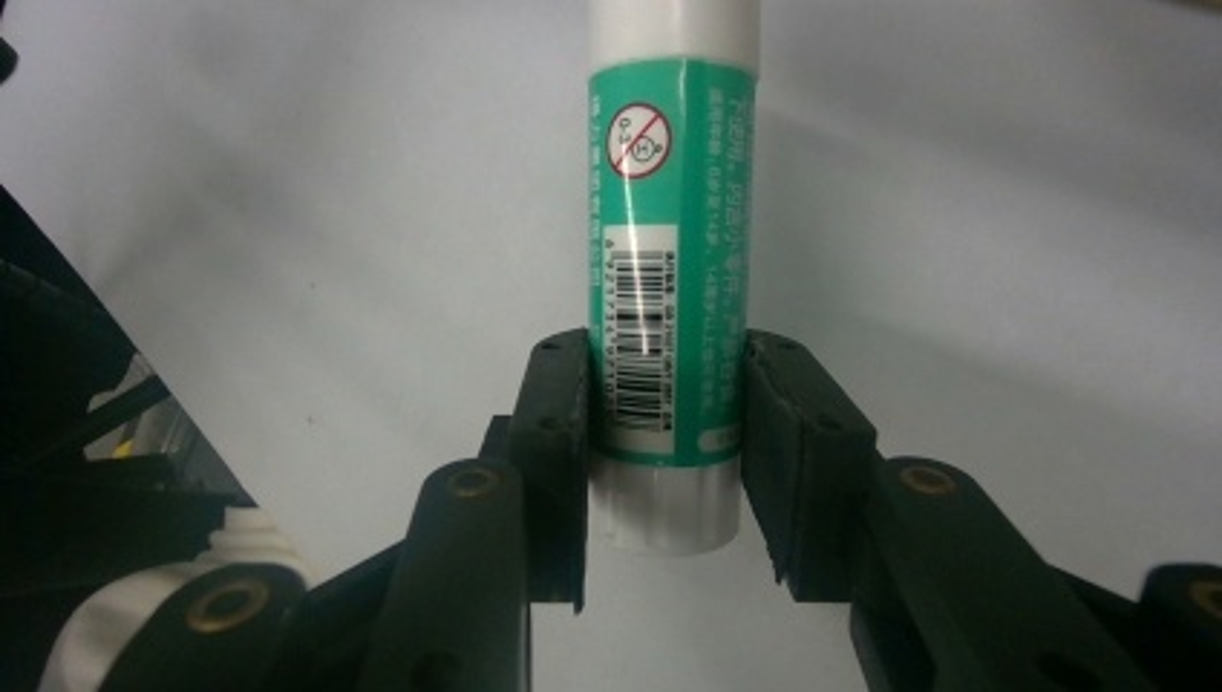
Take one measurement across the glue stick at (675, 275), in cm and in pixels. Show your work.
Physical span ~ 2.1 cm
Opposite edges: (593, 273), (746, 278)
Apparent span = sqrt((746 - 593)**2 + (278 - 273)**2) = 153 px
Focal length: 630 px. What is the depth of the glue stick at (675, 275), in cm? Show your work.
Depth = focal length * physical span / apparent span = 630 * 2.1 / 153 = 8.6 cm
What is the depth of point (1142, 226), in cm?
9.7
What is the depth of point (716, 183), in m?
0.083
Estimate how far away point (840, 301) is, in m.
0.119
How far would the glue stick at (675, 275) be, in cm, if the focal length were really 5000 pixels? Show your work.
Depth = focal length * physical span / apparent span = 5000 * 2.1 / 153 = 68.6 cm
